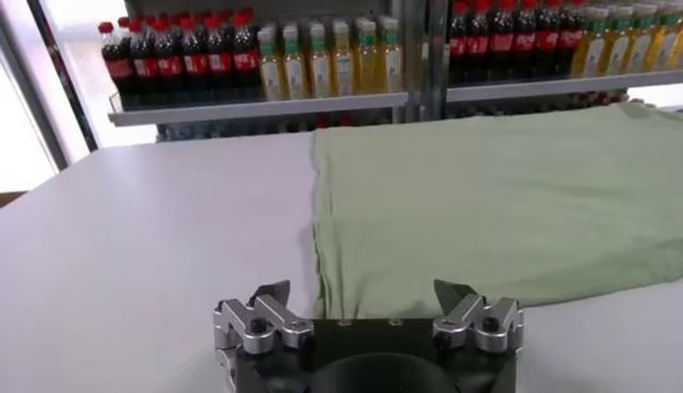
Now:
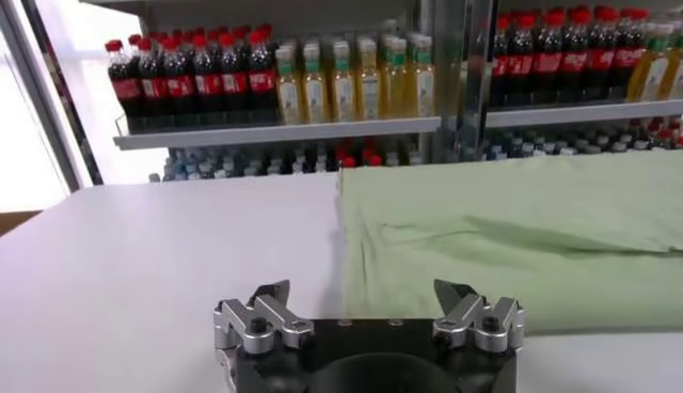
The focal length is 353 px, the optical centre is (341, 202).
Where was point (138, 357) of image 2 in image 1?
[173, 240]
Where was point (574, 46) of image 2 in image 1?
[524, 28]
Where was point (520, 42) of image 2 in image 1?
[477, 24]
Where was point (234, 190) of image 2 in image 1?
[228, 146]
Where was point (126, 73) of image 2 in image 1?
[119, 53]
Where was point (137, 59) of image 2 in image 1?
[127, 40]
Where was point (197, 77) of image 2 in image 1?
[186, 57]
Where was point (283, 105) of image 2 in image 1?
[265, 83]
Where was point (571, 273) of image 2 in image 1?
[469, 189]
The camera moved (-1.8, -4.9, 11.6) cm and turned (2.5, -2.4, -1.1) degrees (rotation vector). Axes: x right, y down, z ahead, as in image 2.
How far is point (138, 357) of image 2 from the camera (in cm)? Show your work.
In image 1: (173, 240)
Lens distortion: small
With the camera's turn undone = (173, 240) rotated by (-2.5, 2.4, 1.1) degrees = (189, 252)
Disparity in y = 252 - 357 = -105 px
Pixels from centre = 252 - 202 = 50 px
Depth = (focal length * move down - pixels from centre * move ahead) / disparity = (353 * (-4.9) - 50 * 11.6) / (-105) = (-1729.7 - 580) / (-105) = -2309.7 / (-105) = 22.0 cm
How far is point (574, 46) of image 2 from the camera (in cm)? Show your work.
In image 1: (524, 28)
Lens distortion: small
With the camera's turn undone = (524, 28) rotated by (-2.5, 2.4, 1.1) degrees = (542, 47)
Disparity in x = 542 - 574 = -32 px
Pixels from centre = 542 - 341 = 201 px
Depth = (focal length * move right - pixels from centre * move ahead) / disparity = (353 * (-1.8) - 201 * 11.6) / (-32) = (-635.4 - 2331.6) / (-32) = -2967 / (-32) = 92.7 cm
